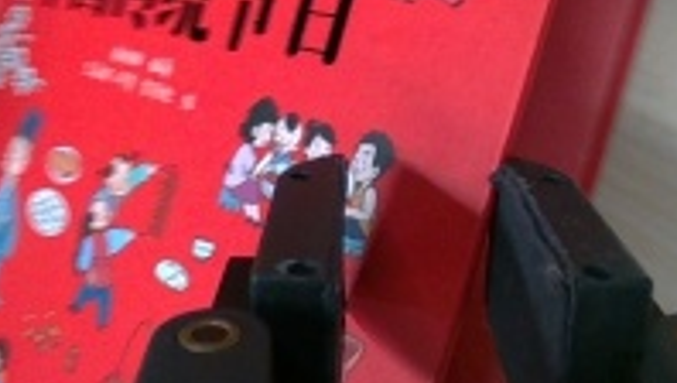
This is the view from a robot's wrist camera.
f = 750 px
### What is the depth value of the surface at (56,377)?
178 mm

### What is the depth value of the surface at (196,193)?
155 mm

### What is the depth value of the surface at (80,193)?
179 mm

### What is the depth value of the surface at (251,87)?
147 mm

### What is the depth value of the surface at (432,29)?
112 mm

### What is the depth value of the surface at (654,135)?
140 mm

